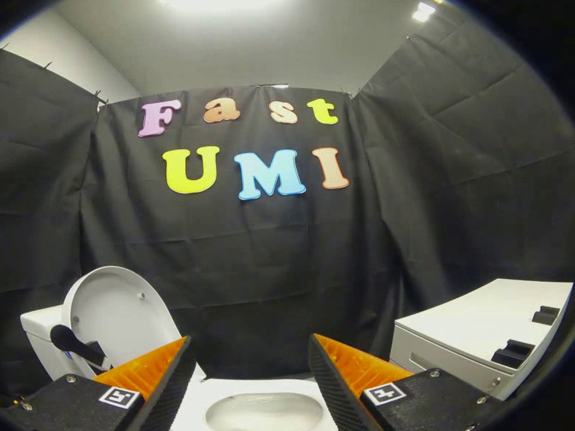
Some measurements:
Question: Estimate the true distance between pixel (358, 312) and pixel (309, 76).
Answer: 235.7 cm

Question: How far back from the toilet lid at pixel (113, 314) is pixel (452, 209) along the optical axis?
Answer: 49.1 cm

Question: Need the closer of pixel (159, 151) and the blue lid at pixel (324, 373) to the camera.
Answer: No blue lid visible

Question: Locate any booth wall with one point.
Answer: (256, 274)

